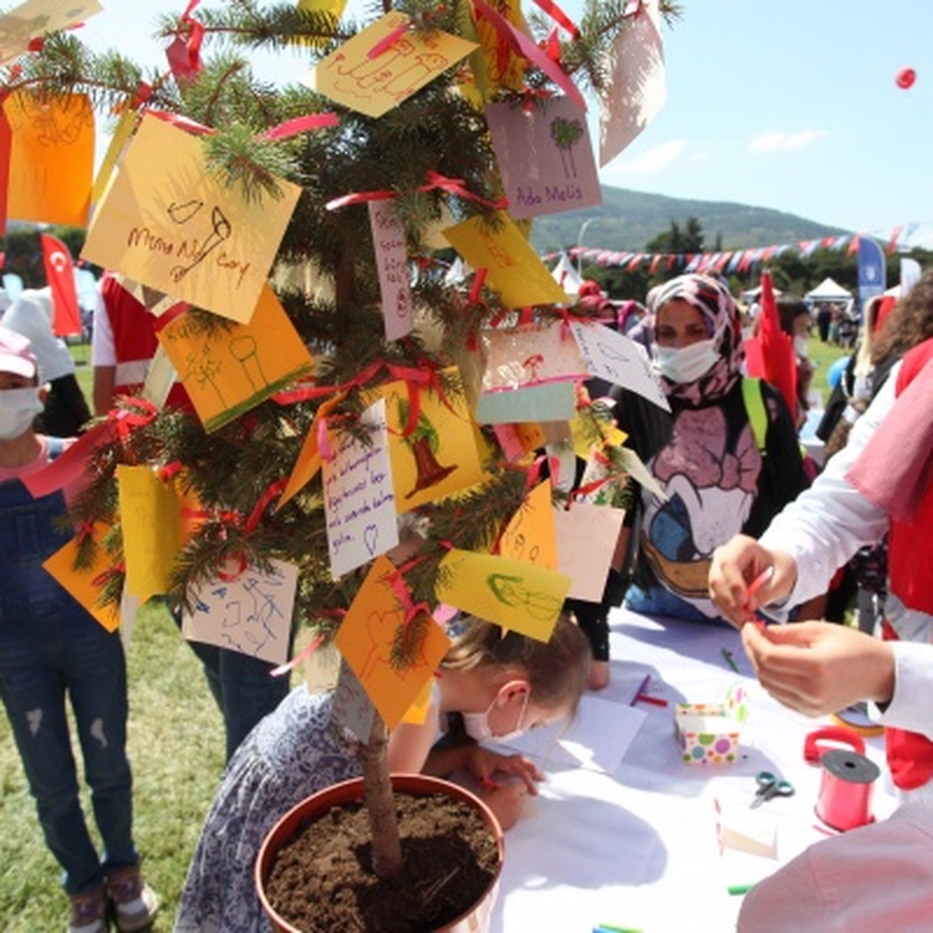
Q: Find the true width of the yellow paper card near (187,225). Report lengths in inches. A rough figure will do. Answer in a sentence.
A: The span of the yellow paper card near (187,225) from edge to edge is 4 in.
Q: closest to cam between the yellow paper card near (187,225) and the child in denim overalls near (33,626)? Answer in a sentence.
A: Looking at the yellow paper card near (187,225) and the child in denim overalls near (33,626), what sits nearer the lens is the yellow paper card.
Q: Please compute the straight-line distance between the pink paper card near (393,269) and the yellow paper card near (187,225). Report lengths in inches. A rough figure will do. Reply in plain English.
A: Straight-line distance, the pink paper card near (393,269) to the yellow paper card near (187,225): 6 in.
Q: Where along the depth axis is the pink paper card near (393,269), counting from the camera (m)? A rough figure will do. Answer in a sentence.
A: The depth of the pink paper card near (393,269) is 0.74 m.
